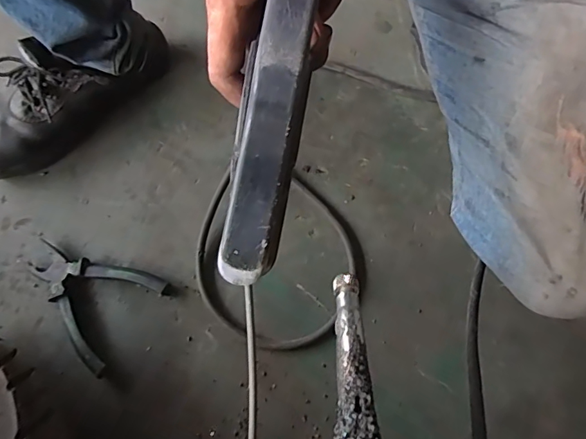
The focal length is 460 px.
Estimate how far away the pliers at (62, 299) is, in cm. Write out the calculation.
Opposite edges: (41, 239), (101, 377)
Real size parallel to the image plane ≈ 17.4 cm
Size in pixels = √((101 - 41)² + (377 - 239)²) = 150 px
Distance = focal length × real size / size in pixels = 460 × 17.4 / 150 = 53.4 cm
